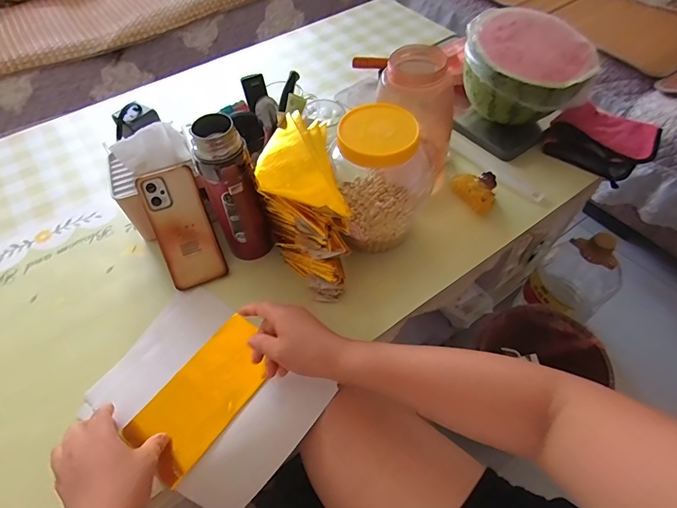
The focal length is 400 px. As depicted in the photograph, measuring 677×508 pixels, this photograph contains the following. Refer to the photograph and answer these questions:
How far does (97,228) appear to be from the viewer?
2.105 feet

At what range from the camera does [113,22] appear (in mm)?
1176

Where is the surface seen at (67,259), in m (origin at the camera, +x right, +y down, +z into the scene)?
(-0.414, 0.009, 0.608)

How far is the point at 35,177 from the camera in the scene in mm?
714

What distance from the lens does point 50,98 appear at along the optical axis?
1130mm

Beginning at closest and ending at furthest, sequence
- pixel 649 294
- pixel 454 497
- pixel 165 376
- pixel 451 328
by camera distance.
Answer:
pixel 454 497, pixel 165 376, pixel 451 328, pixel 649 294

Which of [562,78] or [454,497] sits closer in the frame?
[454,497]

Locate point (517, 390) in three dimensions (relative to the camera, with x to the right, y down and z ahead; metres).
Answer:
(0.162, 0.123, 0.360)

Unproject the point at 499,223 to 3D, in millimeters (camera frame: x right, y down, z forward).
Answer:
(249, -47, 616)

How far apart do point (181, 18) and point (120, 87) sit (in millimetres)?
282

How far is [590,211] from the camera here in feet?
4.036

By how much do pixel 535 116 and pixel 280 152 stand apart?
0.439 meters

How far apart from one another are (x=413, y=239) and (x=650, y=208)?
2.536 ft

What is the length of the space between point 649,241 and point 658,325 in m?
0.233

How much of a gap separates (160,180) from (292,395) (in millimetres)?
334

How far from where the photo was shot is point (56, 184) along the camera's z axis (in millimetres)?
701

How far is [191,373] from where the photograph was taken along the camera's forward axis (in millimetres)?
509

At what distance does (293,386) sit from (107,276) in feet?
1.086

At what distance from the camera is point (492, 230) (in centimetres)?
61.5

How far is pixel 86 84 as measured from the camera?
3.790 feet

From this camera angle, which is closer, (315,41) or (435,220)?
(435,220)

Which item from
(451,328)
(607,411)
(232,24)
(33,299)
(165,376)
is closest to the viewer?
(607,411)

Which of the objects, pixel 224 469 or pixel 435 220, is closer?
pixel 224 469
